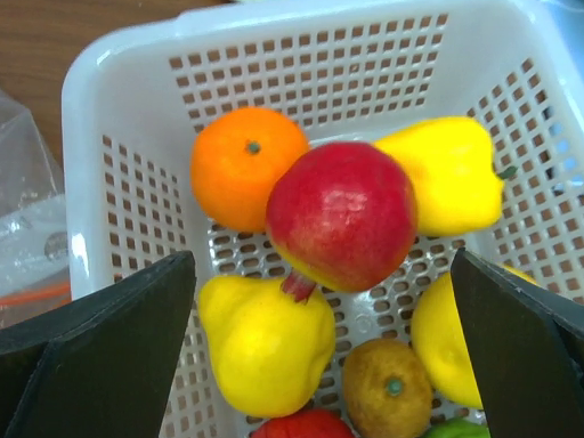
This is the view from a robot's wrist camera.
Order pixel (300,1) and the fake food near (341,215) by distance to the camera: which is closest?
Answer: The fake food near (341,215) is nearer.
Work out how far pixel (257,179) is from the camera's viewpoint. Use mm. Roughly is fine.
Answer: That's 248mm.
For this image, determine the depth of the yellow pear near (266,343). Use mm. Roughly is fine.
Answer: Approximately 222mm.
